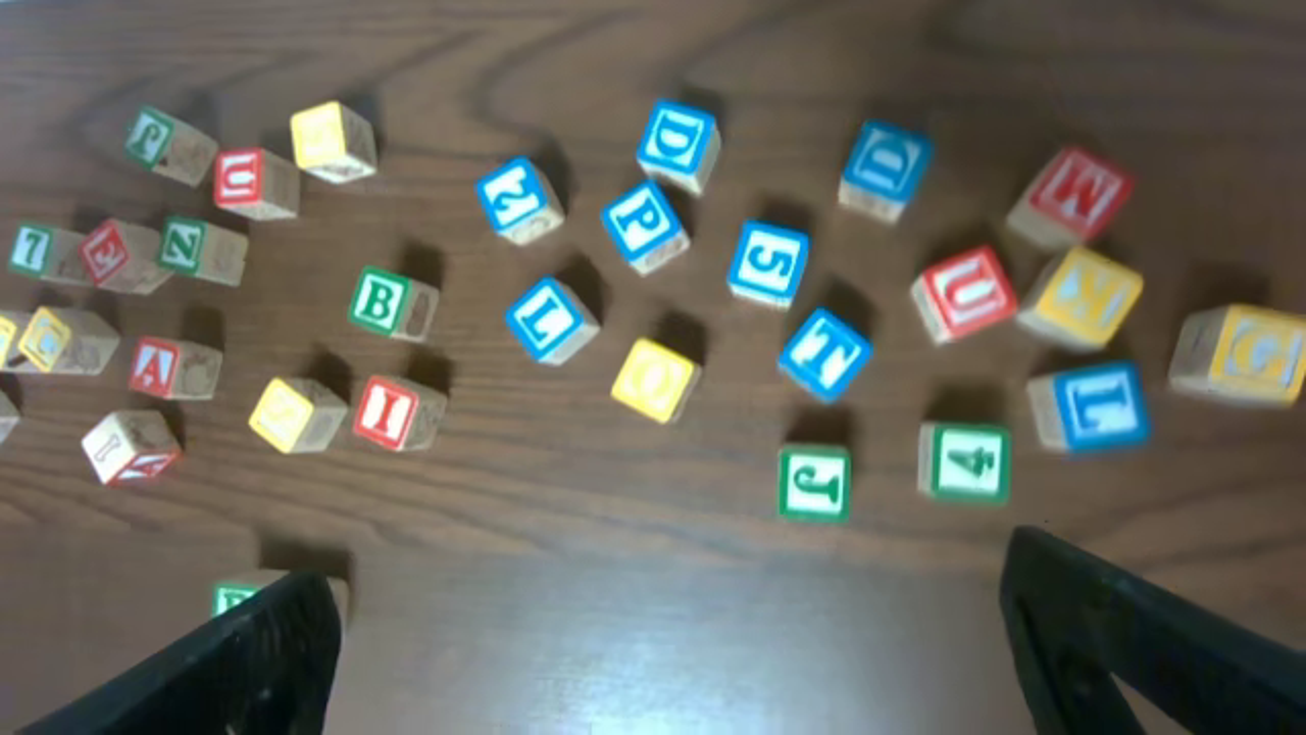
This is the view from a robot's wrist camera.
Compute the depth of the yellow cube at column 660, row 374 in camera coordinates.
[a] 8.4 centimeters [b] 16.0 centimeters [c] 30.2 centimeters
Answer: c
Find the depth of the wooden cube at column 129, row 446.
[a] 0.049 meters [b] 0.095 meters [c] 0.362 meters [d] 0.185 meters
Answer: c
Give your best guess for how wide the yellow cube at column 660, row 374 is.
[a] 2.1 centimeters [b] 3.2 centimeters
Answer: b
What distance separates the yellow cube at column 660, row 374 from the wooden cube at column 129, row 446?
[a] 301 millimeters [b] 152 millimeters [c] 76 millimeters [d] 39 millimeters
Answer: a
